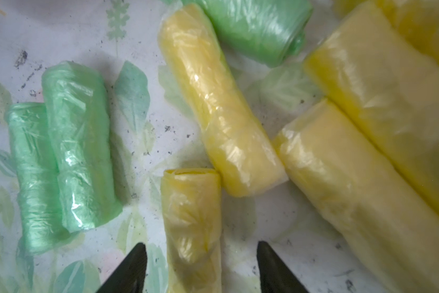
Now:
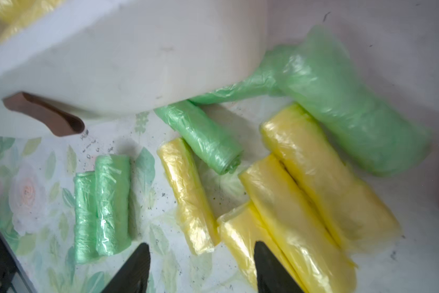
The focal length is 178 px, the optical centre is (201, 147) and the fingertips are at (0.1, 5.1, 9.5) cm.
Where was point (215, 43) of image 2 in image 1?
out of view
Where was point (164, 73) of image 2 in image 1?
out of view
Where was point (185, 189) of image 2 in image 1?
[220, 88]
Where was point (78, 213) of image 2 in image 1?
[21, 172]
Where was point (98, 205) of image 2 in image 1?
[58, 150]
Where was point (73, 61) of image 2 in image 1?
out of view
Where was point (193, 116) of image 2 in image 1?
out of view
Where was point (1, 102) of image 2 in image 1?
out of view
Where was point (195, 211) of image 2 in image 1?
[243, 123]
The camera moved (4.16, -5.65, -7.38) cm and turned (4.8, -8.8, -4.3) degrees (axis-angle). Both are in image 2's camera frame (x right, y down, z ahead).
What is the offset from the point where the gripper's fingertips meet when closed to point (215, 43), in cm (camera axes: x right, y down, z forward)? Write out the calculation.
In image 1: out of view, so can't triangulate
Depth by eye ≈ 7.9 cm
Right of the camera ≈ 0.6 cm
Down from the camera ≈ -4.3 cm
Offset = (right, down, depth) - fingertips = (0.6, -4.3, 7.9) - (0.1, 5.1, 9.5) = (0.5, -9.4, -1.6) cm
If I closed now, would that point be between the fingertips? no
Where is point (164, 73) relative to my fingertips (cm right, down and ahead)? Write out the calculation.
In image 1: out of view, so can't triangulate
Depth by eye ≈ 9.6 cm
Right of the camera ≈ -2.0 cm
Down from the camera ≈ -3.7 cm
Offset = (right, down, depth) - fingertips = (-2.0, -3.7, 9.6) - (0.1, 5.1, 9.5) = (-2.1, -8.8, 0.1) cm
If I closed now, would that point be between the fingertips? no
